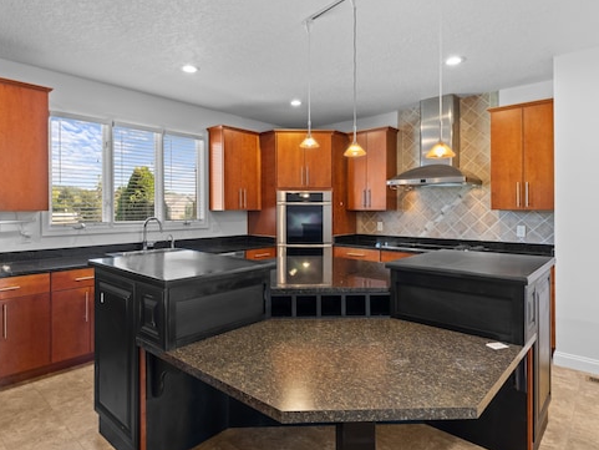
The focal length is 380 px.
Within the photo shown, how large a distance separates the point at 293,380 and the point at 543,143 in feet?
11.7

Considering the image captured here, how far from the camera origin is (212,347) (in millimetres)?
1614

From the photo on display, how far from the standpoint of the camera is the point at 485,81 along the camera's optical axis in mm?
4006

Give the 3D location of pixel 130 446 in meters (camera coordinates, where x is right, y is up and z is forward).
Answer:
(-0.89, -1.17, 1.97)

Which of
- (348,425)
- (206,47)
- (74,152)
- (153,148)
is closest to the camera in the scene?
(348,425)

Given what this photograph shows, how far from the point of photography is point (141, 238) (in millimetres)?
4160

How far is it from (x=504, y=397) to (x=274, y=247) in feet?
10.8

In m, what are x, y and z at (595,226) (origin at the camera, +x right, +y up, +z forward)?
(2.39, -0.01, 3.23)

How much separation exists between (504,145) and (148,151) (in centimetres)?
374

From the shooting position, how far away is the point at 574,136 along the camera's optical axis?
131 inches

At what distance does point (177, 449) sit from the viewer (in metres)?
2.04

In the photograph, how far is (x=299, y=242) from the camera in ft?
16.2

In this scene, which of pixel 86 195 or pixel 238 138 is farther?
pixel 238 138

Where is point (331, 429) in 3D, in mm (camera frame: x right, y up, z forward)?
(194, -1255, 2357)

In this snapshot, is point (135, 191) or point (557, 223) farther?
point (135, 191)

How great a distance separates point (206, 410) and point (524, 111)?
3.80 meters

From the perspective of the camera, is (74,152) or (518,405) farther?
(74,152)

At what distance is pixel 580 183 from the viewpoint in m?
3.30

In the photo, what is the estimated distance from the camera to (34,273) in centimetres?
286

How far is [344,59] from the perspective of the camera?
3.35 meters

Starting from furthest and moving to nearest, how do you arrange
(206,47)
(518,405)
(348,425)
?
1. (206,47)
2. (518,405)
3. (348,425)

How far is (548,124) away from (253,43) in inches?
109

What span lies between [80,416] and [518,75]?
4.67 metres
